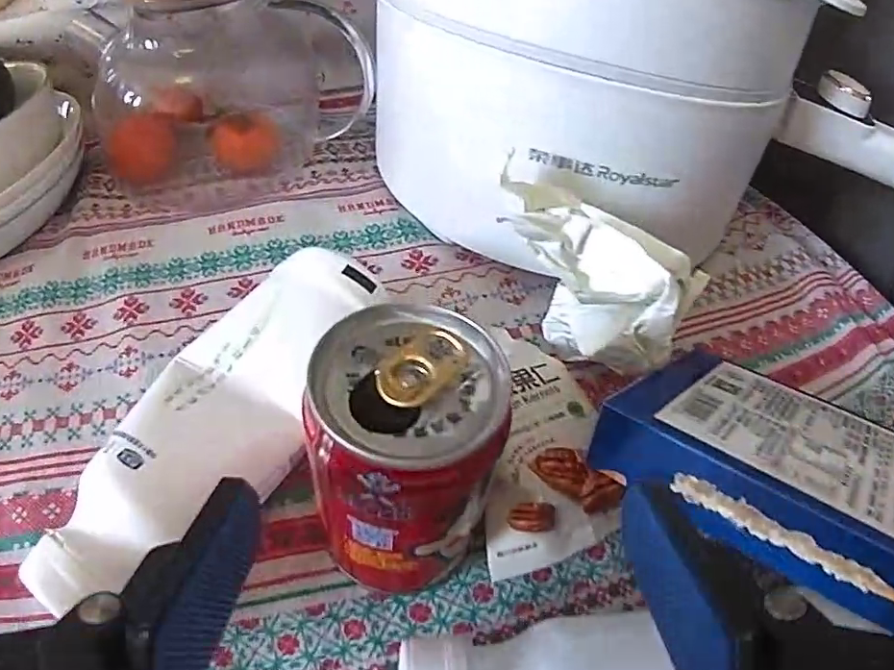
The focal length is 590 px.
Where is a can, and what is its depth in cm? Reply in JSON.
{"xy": [407, 448], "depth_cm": 12.4}
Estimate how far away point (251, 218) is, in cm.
30.1
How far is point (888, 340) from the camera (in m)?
0.286
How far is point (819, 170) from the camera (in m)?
0.443
